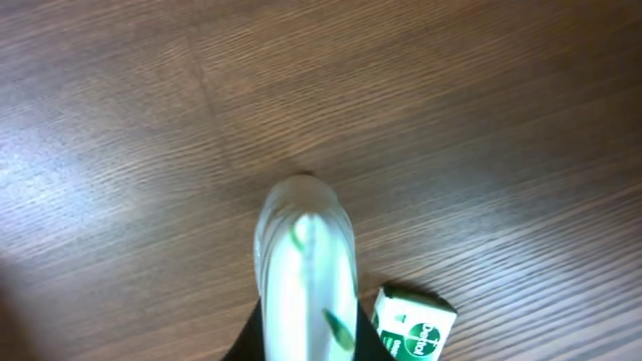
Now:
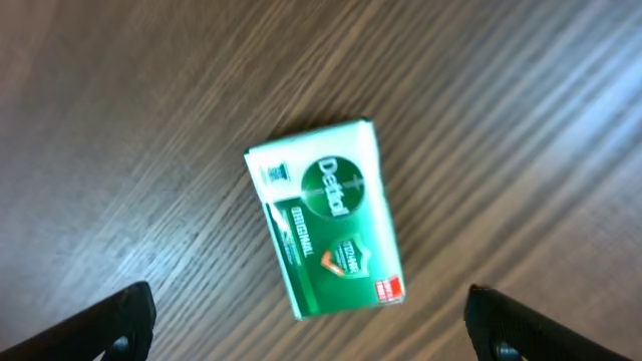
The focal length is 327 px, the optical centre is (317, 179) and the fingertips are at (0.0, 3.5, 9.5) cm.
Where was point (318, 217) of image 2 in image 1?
[406, 351]
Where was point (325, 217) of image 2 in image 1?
[409, 352]
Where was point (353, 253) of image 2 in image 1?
out of view
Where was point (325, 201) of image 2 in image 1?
[415, 344]
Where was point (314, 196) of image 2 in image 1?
[411, 339]
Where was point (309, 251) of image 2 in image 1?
out of view
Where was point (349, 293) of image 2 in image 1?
out of view
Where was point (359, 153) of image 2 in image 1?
[444, 329]
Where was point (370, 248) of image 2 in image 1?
out of view
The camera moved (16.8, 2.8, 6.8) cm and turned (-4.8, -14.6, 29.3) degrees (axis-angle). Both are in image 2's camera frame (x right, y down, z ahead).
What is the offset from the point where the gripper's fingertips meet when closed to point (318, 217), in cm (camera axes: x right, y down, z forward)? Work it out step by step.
Match in image 1: (406, 351)
Lens distortion: small
With the camera's turn undone = (406, 351) rotated by (4.8, 14.6, -29.3) degrees = (574, 246)
Parallax in x = 574 - 318 = 256 px
Pixels from centre = 574 - 317 = 257 px
Depth = (focal length × move right - pixels from centre × move ahead) / parallax = (327 × 16.8 - 257 × 6.8) / 256 = (5493.6 - 1747.6) / 256 = 3746 / 256 = 14.6 cm
Right of the camera = (x - centre x) × depth / focal length = (318 - 317) × 14.6 / 327 = 0.0 cm
Down from the camera = (y - centre y) × depth / focal length = (217 - 179) × 14.6 / 327 = 1.7 cm
Offset = (right, down, depth) - fingertips = (0.0, 1.7, 14.6) - (0.0, 3.5, 9.5) = (0.0, -1.8, 5.1) cm
Between the fingers? no
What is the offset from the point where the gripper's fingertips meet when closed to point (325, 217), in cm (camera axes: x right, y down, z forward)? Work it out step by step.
Match in image 1: (409, 352)
Lens distortion: small
With the camera's turn undone = (409, 352) rotated by (4.8, 14.6, -29.3) degrees = (578, 246)
Parallax in x = 578 - 325 = 253 px
Pixels from centre = 578 - 317 = 261 px
Depth = (focal length × move right - pixels from centre × move ahead) / parallax = (327 × 16.8 - 261 × 6.8) / 253 = (5493.6 - 1774.8) / 253 = 3718.8 / 253 = 14.7 cm
Right of the camera = (x - centre x) × depth / focal length = (325 - 317) × 14.7 / 327 = 0.4 cm
Down from the camera = (y - centre y) × depth / focal length = (217 - 179) × 14.7 / 327 = 1.7 cm
Offset = (right, down, depth) - fingertips = (0.4, 1.7, 14.7) - (0.0, 3.5, 9.5) = (0.4, -1.8, 5.2) cm
Between the fingers? no
